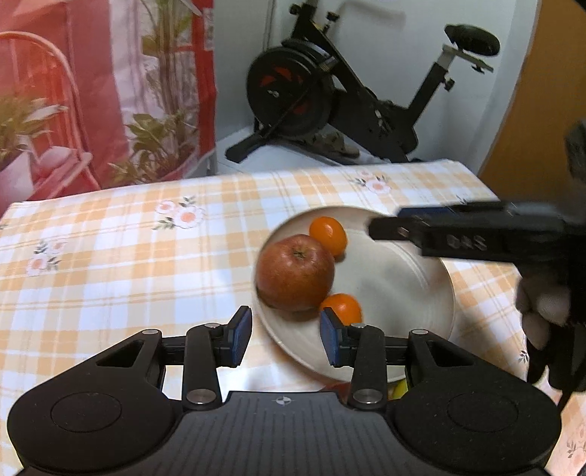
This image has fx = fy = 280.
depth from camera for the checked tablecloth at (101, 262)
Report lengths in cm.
Depth: 25.9 cm.

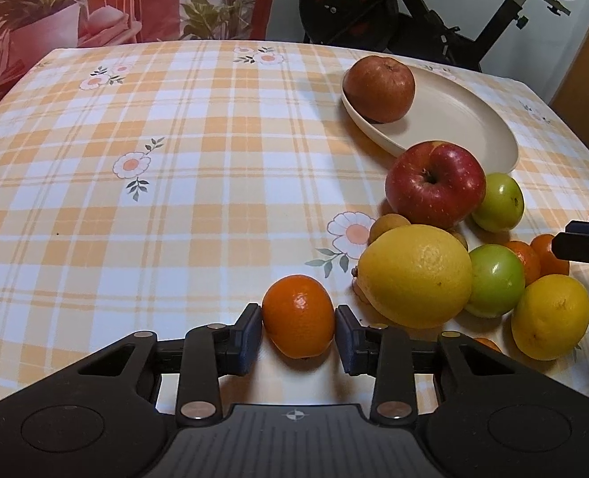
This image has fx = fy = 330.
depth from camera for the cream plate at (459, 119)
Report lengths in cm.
Depth: 33.1 cm.

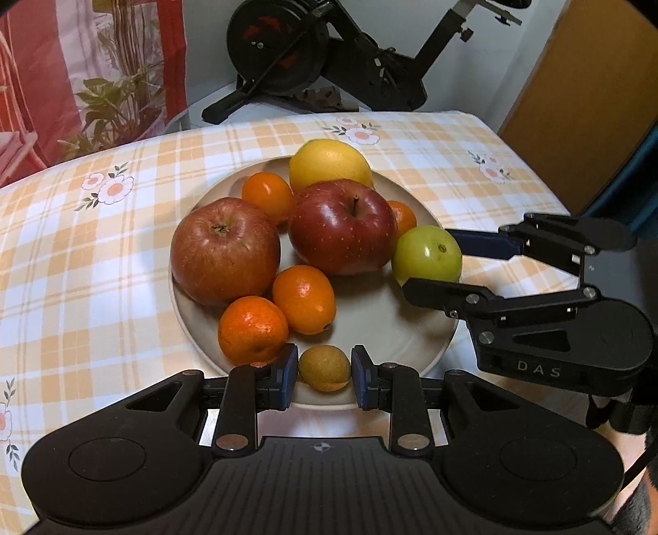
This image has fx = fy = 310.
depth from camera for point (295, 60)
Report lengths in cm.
Depth: 95.9 cm.

